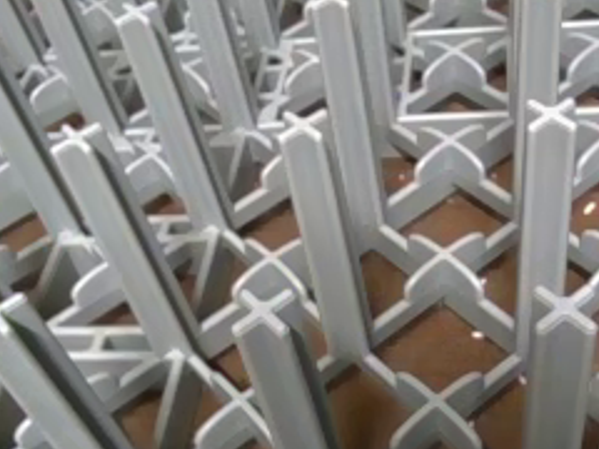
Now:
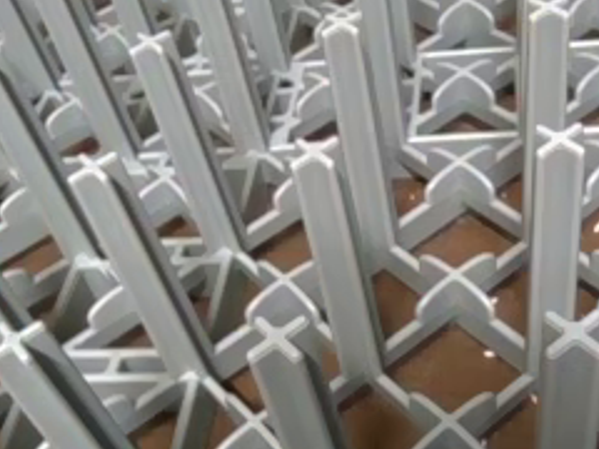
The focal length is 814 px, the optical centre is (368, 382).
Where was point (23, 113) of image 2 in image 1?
[6, 84]
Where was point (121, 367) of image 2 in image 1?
[105, 345]
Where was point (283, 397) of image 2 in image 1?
[269, 373]
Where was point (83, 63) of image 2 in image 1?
[68, 36]
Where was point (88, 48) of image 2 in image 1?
[73, 21]
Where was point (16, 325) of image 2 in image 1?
out of view
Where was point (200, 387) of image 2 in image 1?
[186, 366]
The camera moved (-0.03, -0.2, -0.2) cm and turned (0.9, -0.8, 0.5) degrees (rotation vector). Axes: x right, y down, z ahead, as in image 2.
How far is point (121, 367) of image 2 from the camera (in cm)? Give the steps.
Same point in image 1: (105, 345)
Lens distortion: small
Corrected for the turn = (105, 345) rotated by (-0.9, 0.8, -0.5) degrees = (117, 360)
Parallax in y = 360 - 367 = -7 px, too small to triangulate
Estimated depth ≈ 25.1 cm
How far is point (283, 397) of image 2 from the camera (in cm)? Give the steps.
Same point in image 1: (269, 373)
Lens distortion: small
Corrected for the turn = (269, 373) rotated by (-0.9, 0.8, -0.5) degrees = (281, 387)
Parallax in y = 387 - 397 = -10 px
Pixels from centre = 387 - 382 = 5 px
Depth = (focal length × move down - pixels from centre × move ahead) / parallax = (814 × (-0.2) - 5 × (-0.2)) / (-10) = (-162.8 - (-1)) / (-10) = -161.8 / (-10) = 16.2 cm
